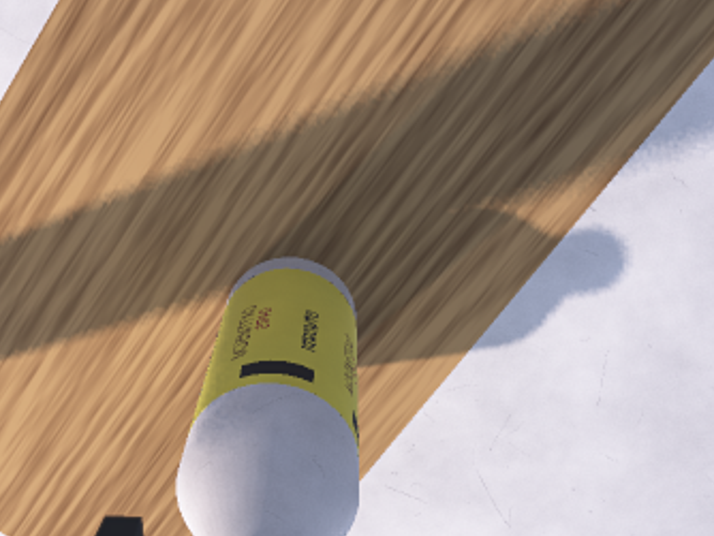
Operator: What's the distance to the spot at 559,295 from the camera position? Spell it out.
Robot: nineteen inches
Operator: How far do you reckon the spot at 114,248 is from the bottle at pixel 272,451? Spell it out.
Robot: seven inches
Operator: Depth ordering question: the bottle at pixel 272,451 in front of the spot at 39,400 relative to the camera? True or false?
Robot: true
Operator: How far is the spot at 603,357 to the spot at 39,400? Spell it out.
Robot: twelve inches
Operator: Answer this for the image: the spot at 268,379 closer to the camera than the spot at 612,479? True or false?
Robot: true
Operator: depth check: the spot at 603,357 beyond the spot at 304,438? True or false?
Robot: true
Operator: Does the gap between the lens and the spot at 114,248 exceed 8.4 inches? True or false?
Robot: true
